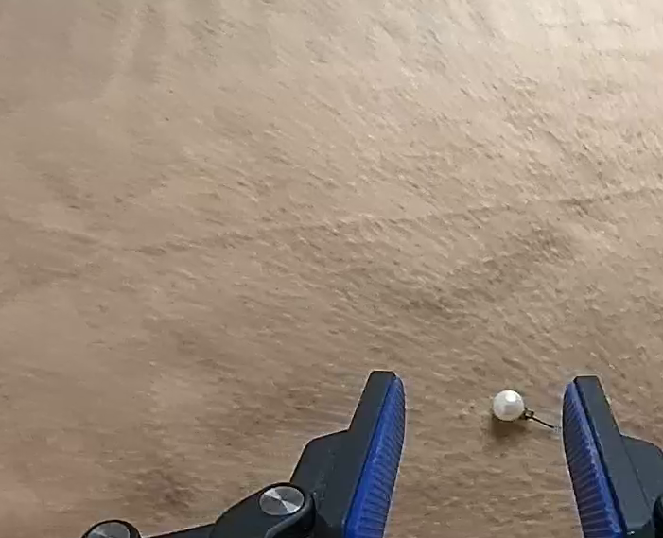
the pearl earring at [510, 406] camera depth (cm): 14.9
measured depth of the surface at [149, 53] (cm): 20.3
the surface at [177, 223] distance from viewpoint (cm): 17.6
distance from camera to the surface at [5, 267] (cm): 17.2
